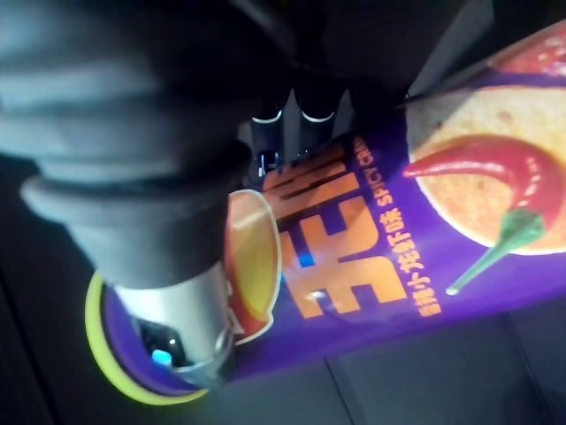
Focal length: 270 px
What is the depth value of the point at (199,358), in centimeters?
Around 7.5 cm.
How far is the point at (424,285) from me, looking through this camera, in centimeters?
7.5 cm from the camera.
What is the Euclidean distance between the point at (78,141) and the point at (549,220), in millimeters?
I'd say 101 mm.
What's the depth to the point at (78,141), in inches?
Around 1.7 in.
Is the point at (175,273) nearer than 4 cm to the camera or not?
no
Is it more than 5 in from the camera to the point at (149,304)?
no
